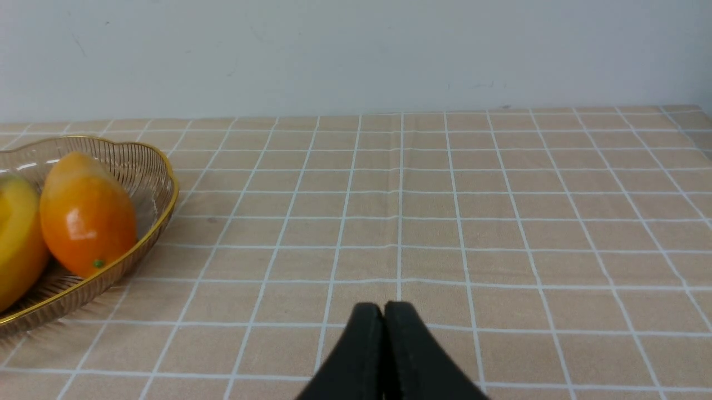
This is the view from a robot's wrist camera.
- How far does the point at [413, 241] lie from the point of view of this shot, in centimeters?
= 40.1
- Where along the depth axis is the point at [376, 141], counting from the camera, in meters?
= 0.538
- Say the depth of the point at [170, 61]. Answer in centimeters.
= 56.3
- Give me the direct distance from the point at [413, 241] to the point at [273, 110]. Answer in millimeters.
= 283
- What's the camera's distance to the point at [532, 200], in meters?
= 0.440
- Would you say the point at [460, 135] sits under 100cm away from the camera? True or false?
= true
